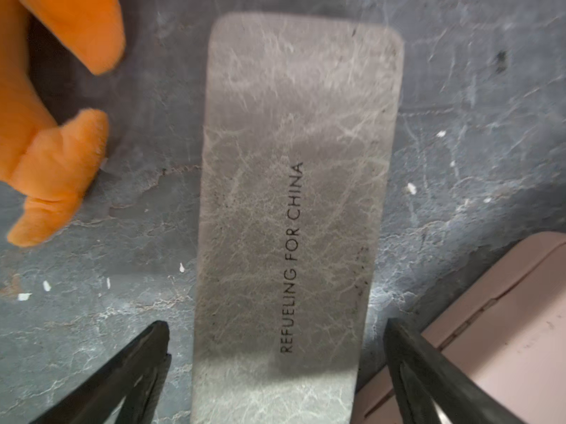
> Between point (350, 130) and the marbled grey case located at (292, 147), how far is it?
approximately 0.8 in
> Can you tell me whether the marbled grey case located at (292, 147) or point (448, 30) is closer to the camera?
the marbled grey case located at (292, 147)
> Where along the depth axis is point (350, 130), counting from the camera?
approximately 3.1 in
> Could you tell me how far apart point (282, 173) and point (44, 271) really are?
approximately 5.3 in
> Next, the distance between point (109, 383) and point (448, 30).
approximately 6.8 in
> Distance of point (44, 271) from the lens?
approximately 4.7 in
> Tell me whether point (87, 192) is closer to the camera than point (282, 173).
no
